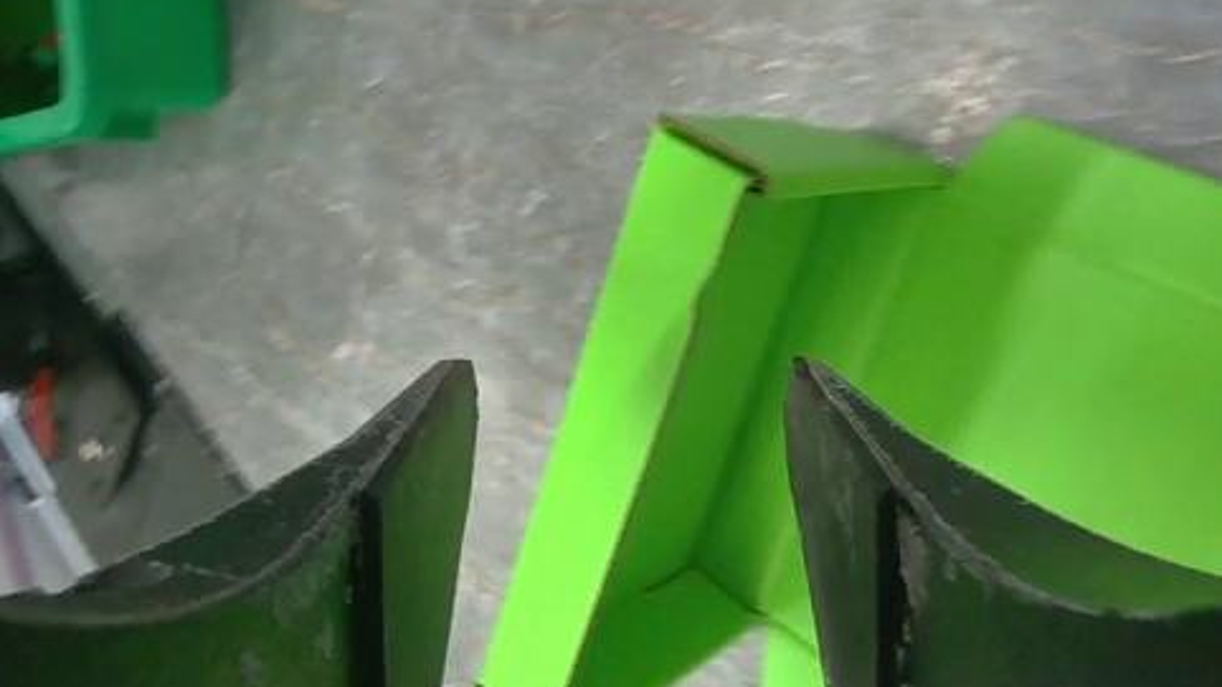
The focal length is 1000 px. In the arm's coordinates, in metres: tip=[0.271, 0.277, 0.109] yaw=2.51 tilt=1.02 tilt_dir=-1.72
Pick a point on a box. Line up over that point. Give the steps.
Box: pixel (673, 386)
Going straight down, the gripper lands at: (701, 365)
Error right in the picture ~ -0.006 m
Error up in the picture ~ -0.004 m
Picture right, in the arm's axes = (cos(yaw), sin(yaw)) = (cos(2.51), sin(2.51)) = (-0.807, 0.590)
Picture up, in the arm's axes = (-sin(yaw), cos(yaw)) = (-0.590, -0.807)
Move = error right * picture right + error up * picture up = -0.006 * (-0.807, 0.590) + (-0.004) * (-0.590, -0.807) = (0.007, 0.000) m
Target = tip + move = (0.271, 0.277) + (0.007, 0.000) = (0.278, 0.277) m
Distance to move = sqrt(0.007**2 + 0.000**2) = 0.007 m
Lined up to begin with (within 0.02 m)? 0.007 < 0.02, so yes
